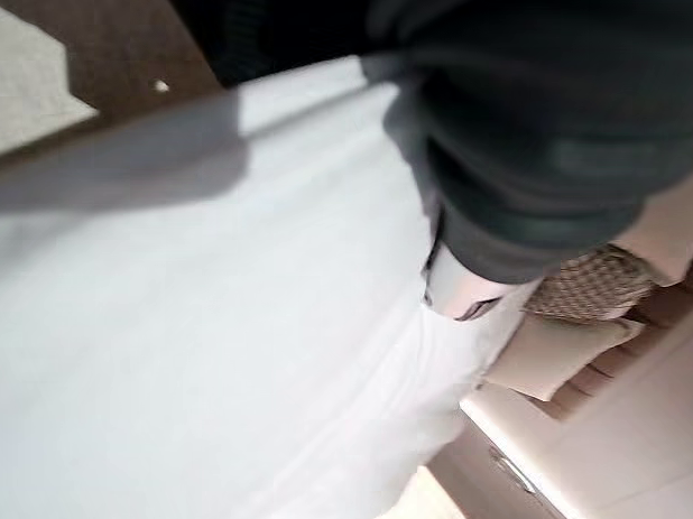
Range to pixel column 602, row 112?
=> 6.9 cm or so.
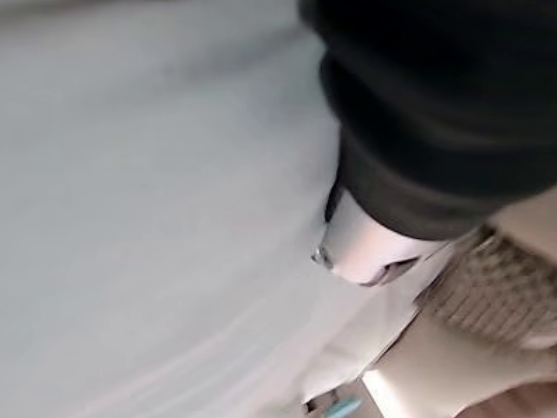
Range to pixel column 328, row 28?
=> 8.7 cm or so.
